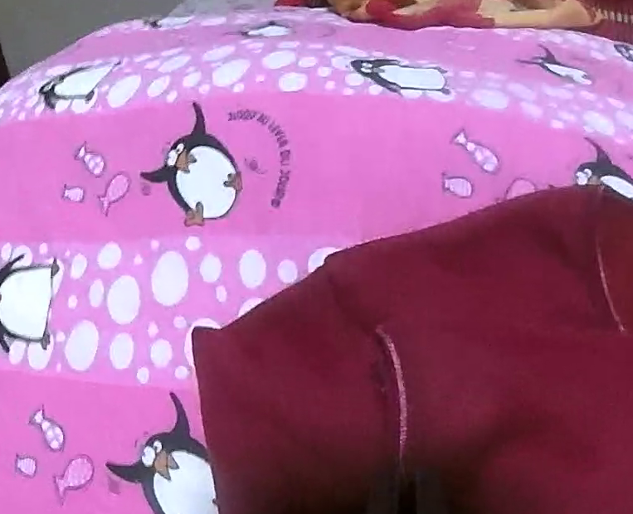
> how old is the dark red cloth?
can't tell from the photo
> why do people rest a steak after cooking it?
resting helps the meat hold on to its juices when you cut it.
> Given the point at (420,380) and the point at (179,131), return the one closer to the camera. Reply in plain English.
The point at (420,380) is closer to the camera.
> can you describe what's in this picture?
a dark red garment with pale stitching is lying on pink bedding printed with penguins, fish and white dots.
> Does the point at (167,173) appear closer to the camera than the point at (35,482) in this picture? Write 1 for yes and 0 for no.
0
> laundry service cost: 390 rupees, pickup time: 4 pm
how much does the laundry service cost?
the laundry service costs 390 rupees.
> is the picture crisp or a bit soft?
a bit soft and blurry
